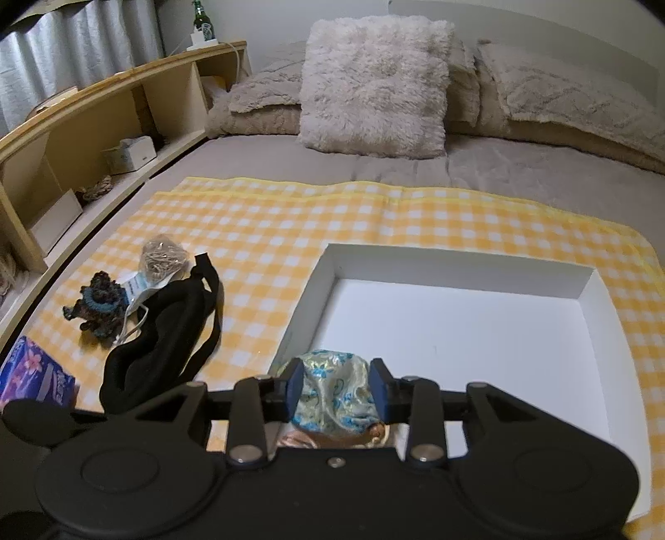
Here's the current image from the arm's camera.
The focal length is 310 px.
**Question:** what depth is the satin pouch at (332, 395) at
**Answer:** ~215 millimetres

**Question:** depth from camera for the sleep mask at (161, 332)
**Answer:** ~318 millimetres

**Question:** Could you estimate how far the point at (599, 221) is from the camera?
**Answer:** ~392 millimetres

**Question:** How far is the sleep mask at (161, 332) from the satin pouch at (332, 395)?
**Answer:** ~230 millimetres

**Question:** Can you measure the point at (197, 254) to the point at (348, 187)?
**Answer:** ~275 millimetres

**Question:** how far away is the point at (584, 139) from the point at (132, 82)
**Answer:** ~1186 millimetres

